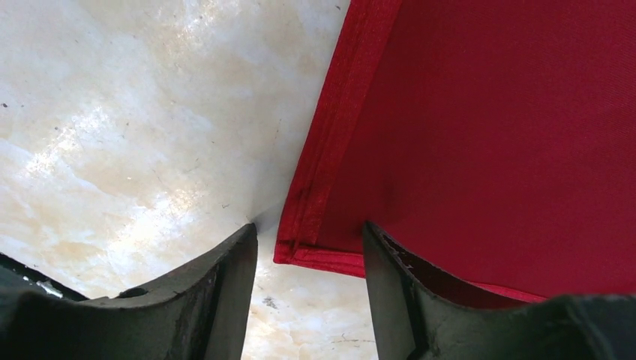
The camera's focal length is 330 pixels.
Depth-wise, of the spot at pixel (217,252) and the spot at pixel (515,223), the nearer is the spot at pixel (217,252).
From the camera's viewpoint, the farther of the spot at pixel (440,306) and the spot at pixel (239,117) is the spot at pixel (239,117).
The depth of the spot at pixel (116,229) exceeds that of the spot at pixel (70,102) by 36 mm.
